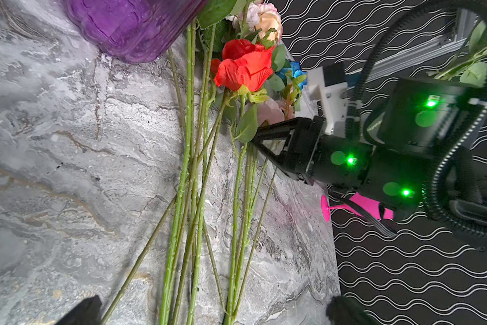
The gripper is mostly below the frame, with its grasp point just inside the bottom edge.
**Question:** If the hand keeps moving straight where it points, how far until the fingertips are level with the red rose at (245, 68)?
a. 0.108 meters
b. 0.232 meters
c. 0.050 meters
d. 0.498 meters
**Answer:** b

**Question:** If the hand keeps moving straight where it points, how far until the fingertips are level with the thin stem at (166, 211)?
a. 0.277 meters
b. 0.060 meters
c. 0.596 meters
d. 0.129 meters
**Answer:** d

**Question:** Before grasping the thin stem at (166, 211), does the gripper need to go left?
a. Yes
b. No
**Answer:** a

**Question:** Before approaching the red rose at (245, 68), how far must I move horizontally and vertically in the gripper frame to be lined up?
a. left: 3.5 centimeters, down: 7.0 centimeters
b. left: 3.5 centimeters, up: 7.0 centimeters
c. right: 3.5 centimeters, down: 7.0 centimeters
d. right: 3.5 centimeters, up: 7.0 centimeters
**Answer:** d

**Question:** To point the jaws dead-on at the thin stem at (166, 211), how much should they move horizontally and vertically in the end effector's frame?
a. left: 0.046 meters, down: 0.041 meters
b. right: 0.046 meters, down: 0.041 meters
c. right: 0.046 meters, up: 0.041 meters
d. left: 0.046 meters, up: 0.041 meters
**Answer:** a

